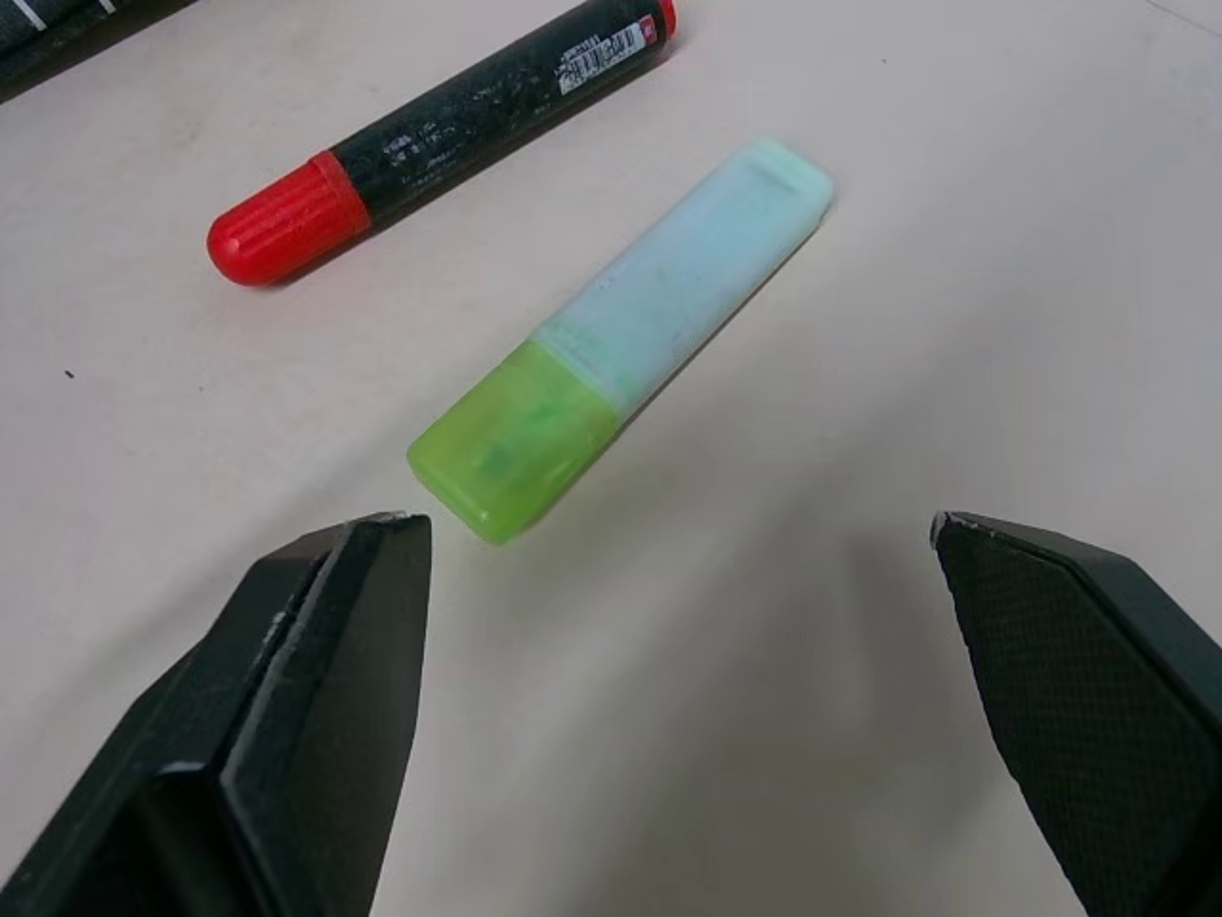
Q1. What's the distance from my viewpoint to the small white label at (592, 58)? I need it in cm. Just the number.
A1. 17.2

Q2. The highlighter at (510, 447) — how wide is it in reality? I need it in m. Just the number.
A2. 0.023

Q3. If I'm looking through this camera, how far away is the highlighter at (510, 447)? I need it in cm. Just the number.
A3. 13.0

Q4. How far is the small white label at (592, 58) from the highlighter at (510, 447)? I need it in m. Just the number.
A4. 0.100

